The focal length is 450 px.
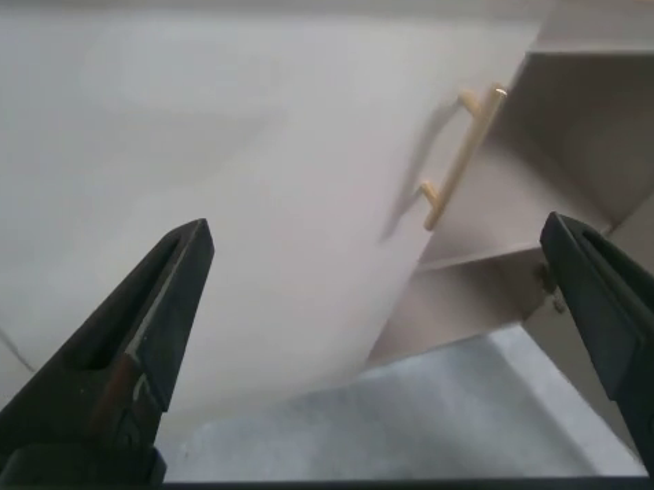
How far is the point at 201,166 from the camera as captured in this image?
0.907ft

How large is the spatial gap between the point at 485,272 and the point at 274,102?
2.547 ft

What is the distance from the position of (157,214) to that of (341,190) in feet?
0.437

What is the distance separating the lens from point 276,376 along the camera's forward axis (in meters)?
0.631

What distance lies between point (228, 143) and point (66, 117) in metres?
0.084

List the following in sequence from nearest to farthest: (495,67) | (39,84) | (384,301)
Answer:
(39,84) < (495,67) < (384,301)

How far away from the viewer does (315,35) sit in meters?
0.233

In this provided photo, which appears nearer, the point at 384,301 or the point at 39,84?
the point at 39,84

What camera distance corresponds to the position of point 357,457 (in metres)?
0.793

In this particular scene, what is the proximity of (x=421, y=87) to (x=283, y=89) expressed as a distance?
0.312ft

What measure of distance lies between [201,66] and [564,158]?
69.7 cm

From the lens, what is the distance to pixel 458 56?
0.930 feet

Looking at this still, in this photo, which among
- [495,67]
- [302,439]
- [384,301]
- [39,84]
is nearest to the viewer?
[39,84]

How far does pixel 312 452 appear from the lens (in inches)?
30.88

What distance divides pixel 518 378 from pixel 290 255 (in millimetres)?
760

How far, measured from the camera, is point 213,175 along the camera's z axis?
0.935 ft

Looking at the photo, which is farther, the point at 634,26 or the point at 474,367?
the point at 474,367

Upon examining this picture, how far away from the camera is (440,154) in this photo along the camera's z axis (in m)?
0.361

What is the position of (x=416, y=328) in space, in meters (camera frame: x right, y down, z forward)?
(0.169, 0.156, 0.827)

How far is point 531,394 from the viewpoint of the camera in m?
0.924

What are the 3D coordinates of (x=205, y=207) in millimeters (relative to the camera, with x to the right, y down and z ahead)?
(-81, -25, 305)

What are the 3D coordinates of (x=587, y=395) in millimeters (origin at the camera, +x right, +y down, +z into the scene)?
(475, 275, 783)

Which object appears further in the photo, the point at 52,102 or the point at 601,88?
the point at 601,88
